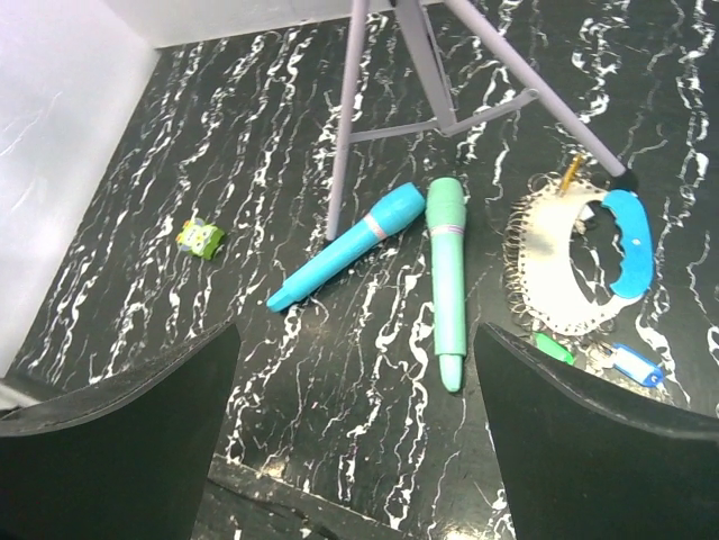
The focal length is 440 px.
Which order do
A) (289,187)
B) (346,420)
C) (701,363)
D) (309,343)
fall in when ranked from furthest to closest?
(289,187) → (309,343) → (346,420) → (701,363)

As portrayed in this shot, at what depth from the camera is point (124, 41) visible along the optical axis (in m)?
0.911

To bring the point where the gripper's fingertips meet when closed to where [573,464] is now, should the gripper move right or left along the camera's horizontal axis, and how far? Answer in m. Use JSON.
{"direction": "right", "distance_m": 0.041}

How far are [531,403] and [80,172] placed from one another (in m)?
0.995

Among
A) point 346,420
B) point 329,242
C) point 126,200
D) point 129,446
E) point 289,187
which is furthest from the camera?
point 126,200

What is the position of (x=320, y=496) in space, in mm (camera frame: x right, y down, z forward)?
(-42, 238, 470)

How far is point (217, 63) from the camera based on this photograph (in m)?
0.841

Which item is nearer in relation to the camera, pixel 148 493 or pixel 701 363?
pixel 148 493

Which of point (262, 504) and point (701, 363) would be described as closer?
point (701, 363)

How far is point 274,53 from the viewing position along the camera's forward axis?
2.562 ft

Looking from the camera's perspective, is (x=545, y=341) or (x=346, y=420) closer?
(x=545, y=341)

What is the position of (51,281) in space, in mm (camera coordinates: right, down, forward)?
(-569, 13, 802)

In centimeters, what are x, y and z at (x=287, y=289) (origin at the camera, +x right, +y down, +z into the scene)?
(-9.1, 1.9, 54.8)

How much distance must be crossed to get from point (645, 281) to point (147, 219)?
72.9 centimetres

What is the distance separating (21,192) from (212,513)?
0.665 metres

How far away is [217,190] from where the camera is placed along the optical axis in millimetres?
709

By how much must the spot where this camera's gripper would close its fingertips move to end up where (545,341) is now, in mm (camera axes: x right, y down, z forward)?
(184, 46, 283)

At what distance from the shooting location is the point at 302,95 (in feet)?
2.335

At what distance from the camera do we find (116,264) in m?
0.743

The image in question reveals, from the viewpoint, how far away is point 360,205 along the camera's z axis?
1.924 ft

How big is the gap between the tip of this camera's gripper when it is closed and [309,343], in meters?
0.403

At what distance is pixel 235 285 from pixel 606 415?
23.25 inches

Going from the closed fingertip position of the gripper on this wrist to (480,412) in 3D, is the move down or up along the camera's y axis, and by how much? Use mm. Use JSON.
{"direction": "down", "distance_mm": 117}

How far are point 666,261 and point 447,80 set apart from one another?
1.180 feet

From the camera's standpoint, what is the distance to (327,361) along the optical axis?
0.524m

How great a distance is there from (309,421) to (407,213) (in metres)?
0.265

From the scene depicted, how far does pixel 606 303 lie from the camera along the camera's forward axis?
1.401ft
